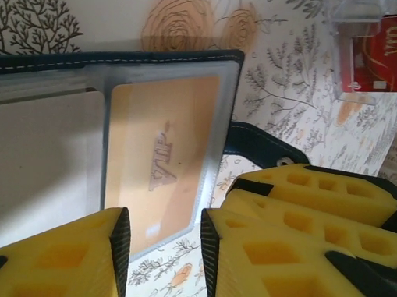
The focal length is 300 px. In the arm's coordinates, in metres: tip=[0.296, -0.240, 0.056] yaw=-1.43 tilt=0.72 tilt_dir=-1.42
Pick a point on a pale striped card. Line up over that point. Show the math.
Pale striped card: at (9, 172)
Going straight down, the gripper lands at: (110, 174)
Offset right in the image: about -0.033 m
Offset up in the image: about 0.018 m
Image right, in the arm's axes = (cos(yaw), sin(yaw)) = (cos(-1.43), sin(-1.43)) = (0.140, -0.990)
Image up, in the arm's axes = (-sin(yaw), cos(yaw)) = (0.990, 0.140)
Move = offset right * image right + offset up * image up = -0.033 * (0.140, -0.990) + 0.018 * (0.990, 0.140) = (0.013, 0.035) m
Goal = tip + move = (0.296, -0.240) + (0.013, 0.035) = (0.309, -0.205) m
Length of the move = sqrt(0.013^2 + 0.035^2) = 0.037 m
Lined up to begin with (within 0.02 m)? 0.037 >= 0.02, so no
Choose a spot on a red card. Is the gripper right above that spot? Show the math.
Red card: at (376, 55)
Going straight down, the gripper lands at: (110, 174)
Offset right in the image: about 0.221 m
Offset up in the image: about 0.007 m
Image right, in the arm's axes = (cos(yaw), sin(yaw)) = (cos(-1.43), sin(-1.43)) = (0.140, -0.990)
Image up, in the arm's axes = (-sin(yaw), cos(yaw)) = (0.990, 0.140)
Move = offset right * image right + offset up * image up = 0.221 * (0.140, -0.990) + 0.007 * (0.990, 0.140) = (0.038, -0.218) m
Goal = tip + move = (0.296, -0.240) + (0.038, -0.218) = (0.334, -0.458) m
Length of the move = sqrt(0.038^2 + (-0.218)^2) = 0.221 m
Lined up (within 0.02 m)? 0.221 >= 0.02, so no
